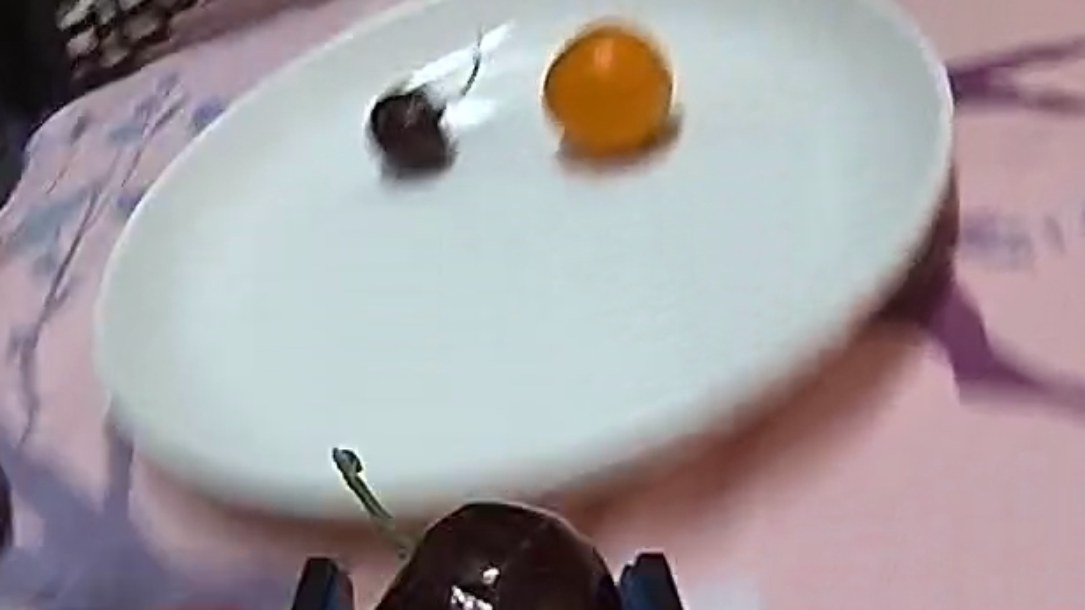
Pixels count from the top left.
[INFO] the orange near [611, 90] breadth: 4.0 centimeters
